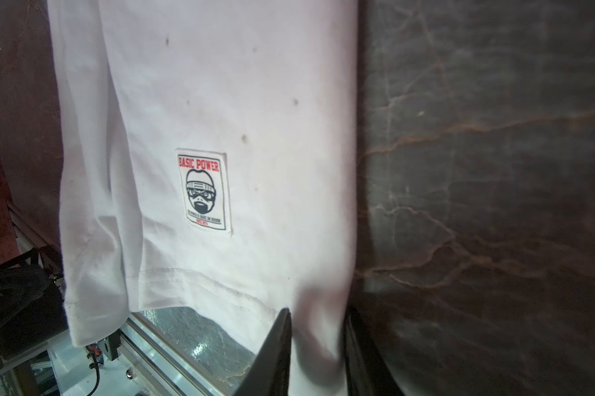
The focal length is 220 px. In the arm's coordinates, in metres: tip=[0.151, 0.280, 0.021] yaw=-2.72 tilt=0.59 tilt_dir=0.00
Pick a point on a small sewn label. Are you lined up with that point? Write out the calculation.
Small sewn label: at (203, 189)
Where the gripper would land: (313, 321)
Error right in the image ≈ -0.063 m
Error up in the image ≈ 0.047 m
Image right, in the arm's axes = (cos(yaw), sin(yaw)) = (cos(-2.72), sin(-2.72)) = (-0.912, -0.409)
Image up, in the arm's axes = (-sin(yaw), cos(yaw)) = (0.409, -0.912)
Move = error right × image right + error up × image up = -0.063 × (-0.912, -0.409) + 0.047 × (0.409, -0.912) = (0.077, -0.017) m
New position = tip + move = (0.151, 0.280) + (0.077, -0.017) = (0.228, 0.263) m
Distance to move = √(0.077² + (-0.017)²) = 0.079 m
Lined up (within 0.02 m)? 0.079 ≥ 0.02, so no
